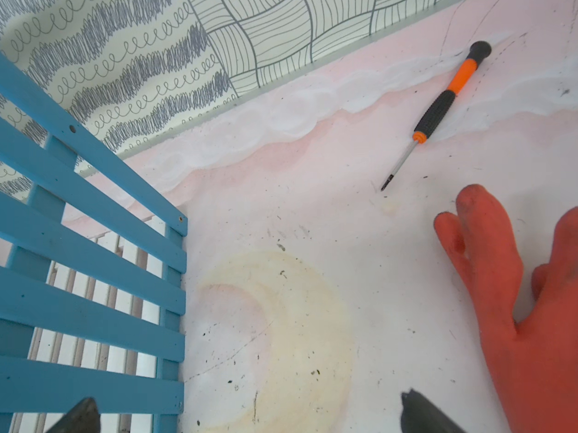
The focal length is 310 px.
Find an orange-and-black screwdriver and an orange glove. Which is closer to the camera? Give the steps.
Orange-and-black screwdriver: at (479, 50), depth ≈ 25.3 cm
Orange glove: at (559, 358), depth ≈ 14.8 cm
Compare the depths: 14.8 < 25.3
Closer to the camera: orange glove
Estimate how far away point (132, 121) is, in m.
0.416
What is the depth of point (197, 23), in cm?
32.7
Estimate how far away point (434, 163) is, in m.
0.244
